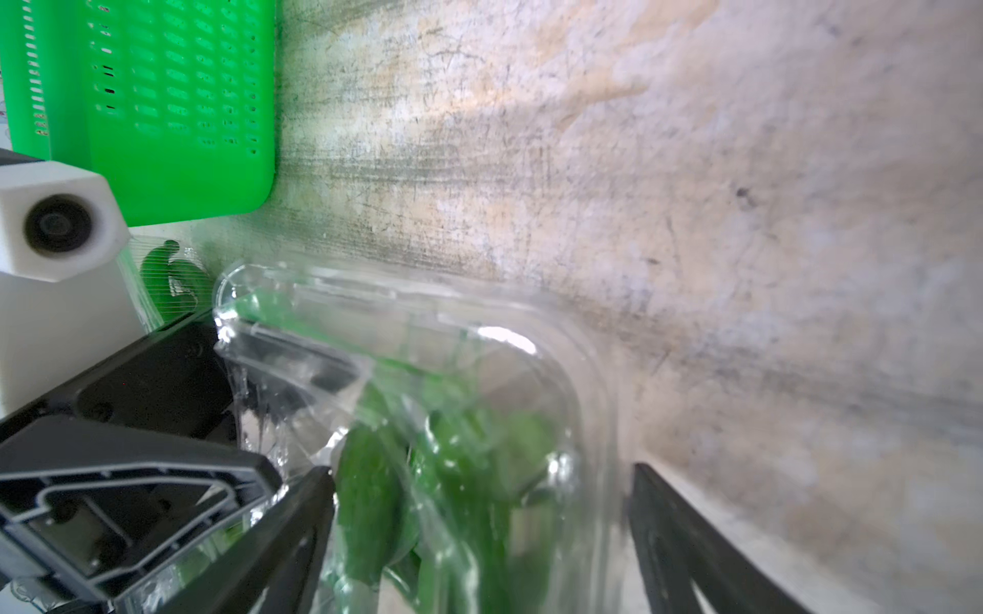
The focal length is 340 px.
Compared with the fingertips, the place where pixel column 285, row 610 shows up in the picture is lower.
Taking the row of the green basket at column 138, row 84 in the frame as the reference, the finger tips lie below it.
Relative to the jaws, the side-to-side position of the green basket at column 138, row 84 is 15.5 cm to the left.
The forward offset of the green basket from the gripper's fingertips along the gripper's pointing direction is 11.3 cm.
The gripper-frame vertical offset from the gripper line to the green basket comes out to 9.8 cm up.
